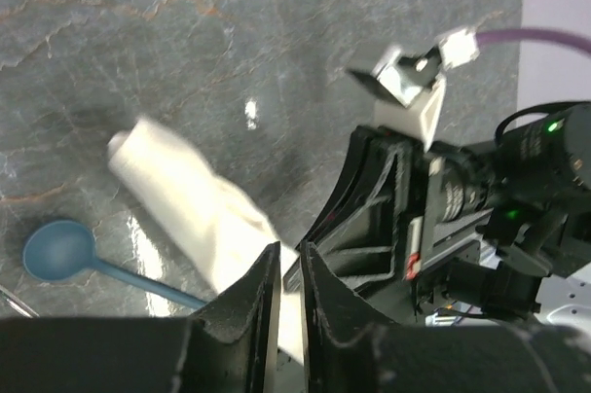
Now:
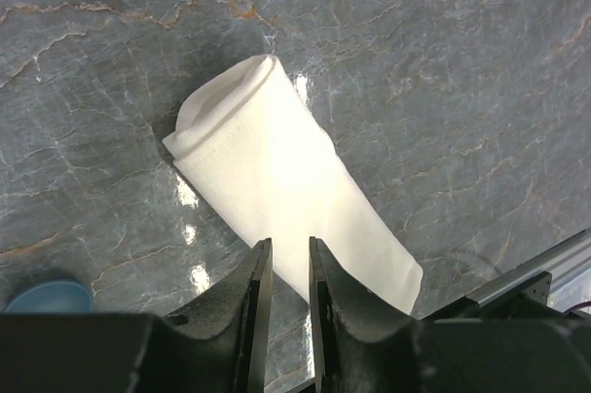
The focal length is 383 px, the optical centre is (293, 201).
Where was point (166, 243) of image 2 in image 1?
hidden
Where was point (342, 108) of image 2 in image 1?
[289, 89]
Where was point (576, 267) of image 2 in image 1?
hidden
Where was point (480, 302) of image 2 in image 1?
[423, 265]
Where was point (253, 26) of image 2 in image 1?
[215, 21]
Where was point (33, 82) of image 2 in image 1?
[45, 58]
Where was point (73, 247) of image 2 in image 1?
[77, 197]
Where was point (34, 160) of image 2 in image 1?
[46, 121]
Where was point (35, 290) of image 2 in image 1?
[50, 227]
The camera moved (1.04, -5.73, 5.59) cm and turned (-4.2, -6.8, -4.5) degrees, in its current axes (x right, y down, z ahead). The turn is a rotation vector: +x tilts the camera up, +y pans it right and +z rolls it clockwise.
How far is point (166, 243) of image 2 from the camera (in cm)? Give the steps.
In image 1: hidden, so can't triangulate
Estimated depth ≈ 23.7 cm
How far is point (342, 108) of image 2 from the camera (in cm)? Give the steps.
In image 1: (289, 89)
Lens distortion: small
Without the rotation = (289, 89) rotated by (4.2, 6.8, 4.5) degrees = (345, 59)
Disparity in y = 59 − 108 = -49 px
Pixels from centre = 59 − 201 = -142 px
Depth = (focal length × move down − pixels from centre × move ahead) / disparity = (383 × (-5.73) − (-142) × 5.59) / (-49) = (-2194.59 − (-793.78)) / (-49) = -1400.81 / (-49) = 28.6 cm
